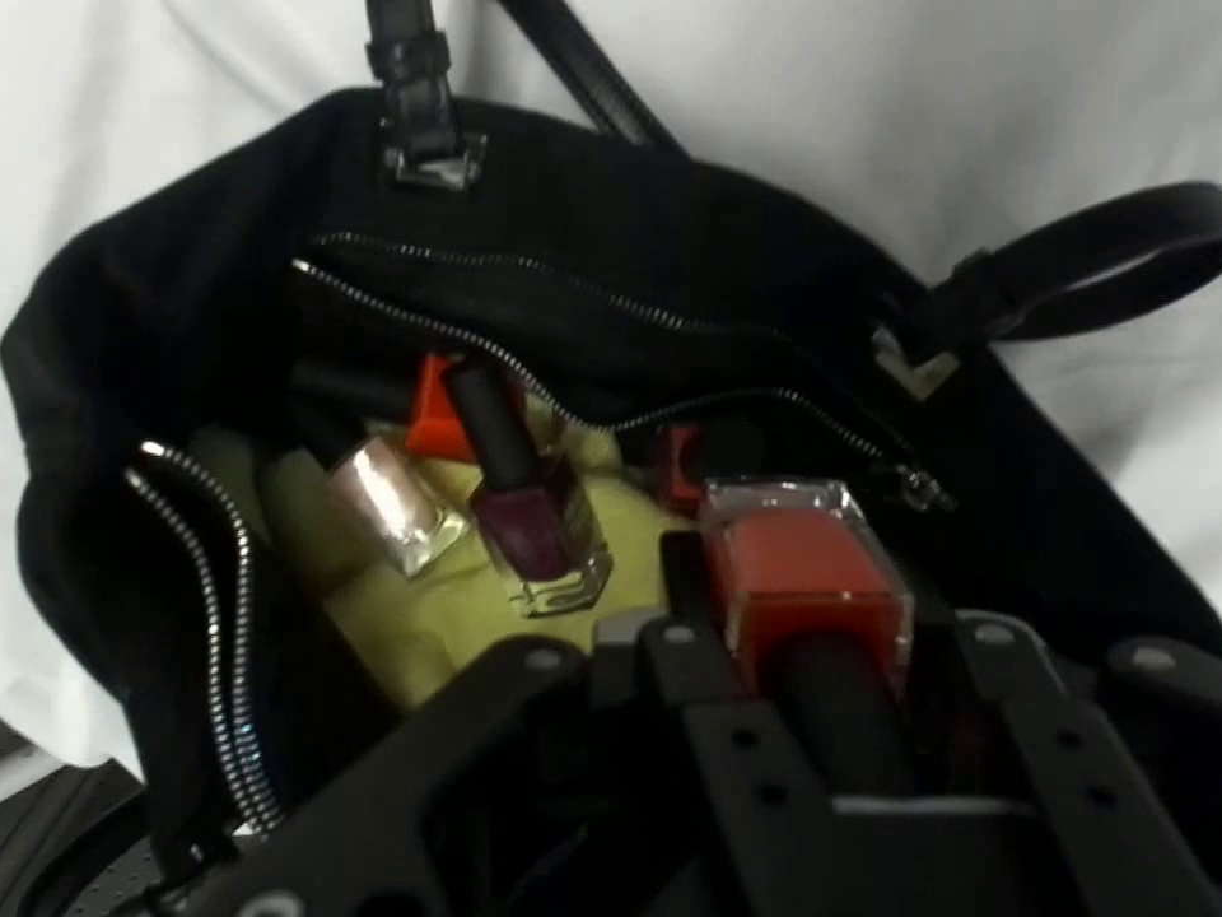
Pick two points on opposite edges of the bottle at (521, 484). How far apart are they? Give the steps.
Real span ≈ 8.2 cm
Opposite edges: (469, 360), (574, 610)
Span in pixels = √((574 − 469)² + (610 − 360)²) = 271 px
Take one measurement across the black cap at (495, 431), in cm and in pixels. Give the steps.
Real span ≈ 3.8 cm
Opposite edges: (467, 361), (518, 487)
Span in pixels = √((518 − 467)² + (487 − 361)²) = 136 px
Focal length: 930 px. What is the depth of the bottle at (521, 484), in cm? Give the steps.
Distance = focal length × real span ÷ span in pixels = 930 × 8.2 ÷ 271 = 28.1 cm
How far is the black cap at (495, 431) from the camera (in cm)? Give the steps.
Distance = focal length × real span ÷ span in pixels = 930 × 3.8 ÷ 136 = 26.0 cm
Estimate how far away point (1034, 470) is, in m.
0.221
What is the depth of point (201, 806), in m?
0.196
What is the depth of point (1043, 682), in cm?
11.5
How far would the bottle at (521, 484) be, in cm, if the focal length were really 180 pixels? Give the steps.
Distance = focal length × real span ÷ span in pixels = 180 × 8.2 ÷ 271 = 5.4 cm
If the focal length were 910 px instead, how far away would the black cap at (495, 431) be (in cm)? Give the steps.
Distance = focal length × real span ÷ span in pixels = 910 × 3.8 ÷ 136 = 25.4 cm
